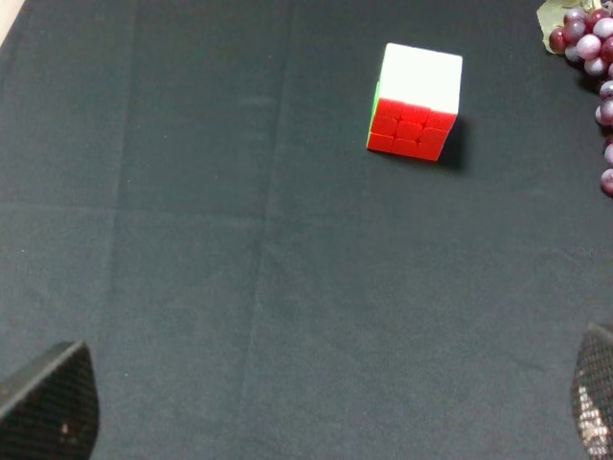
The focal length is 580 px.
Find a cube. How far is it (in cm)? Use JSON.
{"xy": [416, 104], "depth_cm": 39.9}
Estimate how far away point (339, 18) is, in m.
0.53
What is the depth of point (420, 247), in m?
0.41
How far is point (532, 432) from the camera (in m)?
0.35
